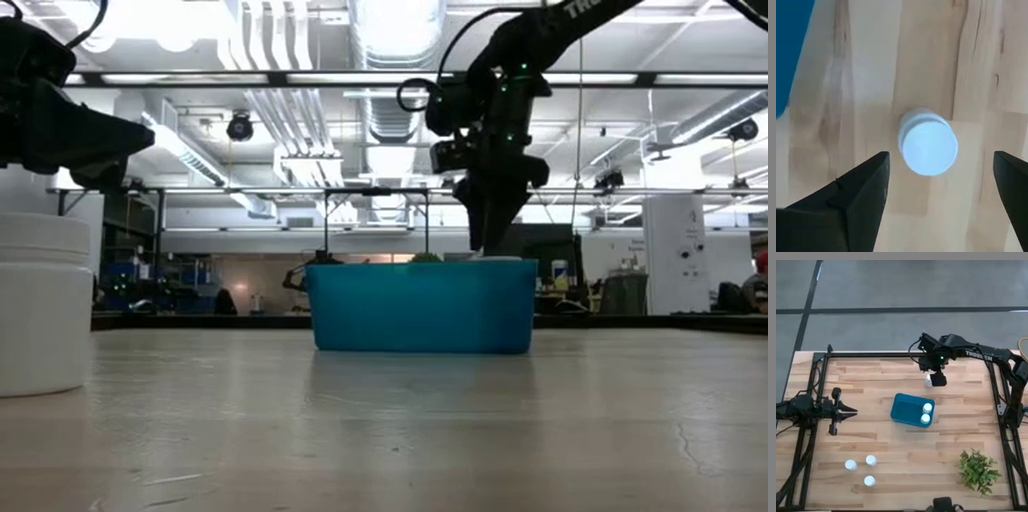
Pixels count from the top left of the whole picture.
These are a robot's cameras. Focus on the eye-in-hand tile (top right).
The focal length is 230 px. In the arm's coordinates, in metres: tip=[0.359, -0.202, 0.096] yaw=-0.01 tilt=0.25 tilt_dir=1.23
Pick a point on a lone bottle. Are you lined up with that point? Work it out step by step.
Lone bottle: at (926, 142)
Going straight down, the gripper lands at: (936, 148)
Offset right in the image ≈ -0.006 m
Offset up in the image ≈ 0.004 m
Image right, in the arm's axes = (cos(yaw), sin(yaw)) = (cos(-0.01), sin(-0.01)) = (1.000, -0.010)
Image up, in the arm's axes = (-sin(yaw), cos(yaw)) = (0.010, 1.000)
Move = offset right * image right + offset up * image up = -0.006 * (1.000, -0.010) + 0.004 * (0.010, 1.000) = (-0.006, 0.004) m
Target = tip + move = (0.359, -0.202) + (-0.006, 0.004) = (0.353, -0.198) m
Distance to move = sqrt((-0.006)^2 + 0.004^2) = 0.007 m
Lined up (within 0.02 m)? 0.007 < 0.02, so yes
